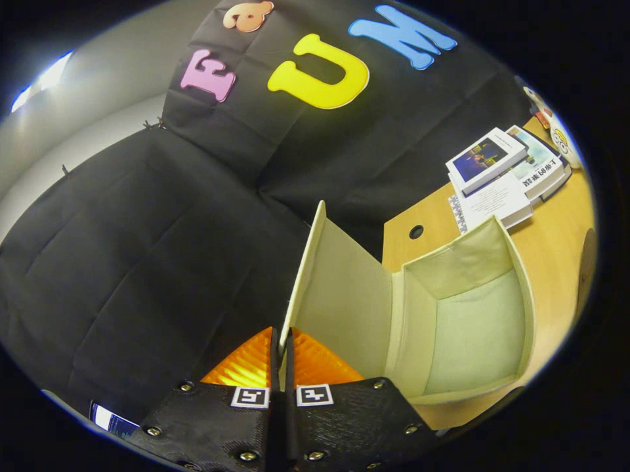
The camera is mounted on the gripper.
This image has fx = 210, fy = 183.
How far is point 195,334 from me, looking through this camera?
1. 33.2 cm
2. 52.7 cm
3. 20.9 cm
2
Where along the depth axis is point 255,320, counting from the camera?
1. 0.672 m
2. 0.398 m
1
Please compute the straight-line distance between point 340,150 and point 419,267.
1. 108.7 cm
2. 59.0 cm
2
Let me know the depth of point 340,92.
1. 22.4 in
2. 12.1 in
1
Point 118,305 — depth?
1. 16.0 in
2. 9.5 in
1
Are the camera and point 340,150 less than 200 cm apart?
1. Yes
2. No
1
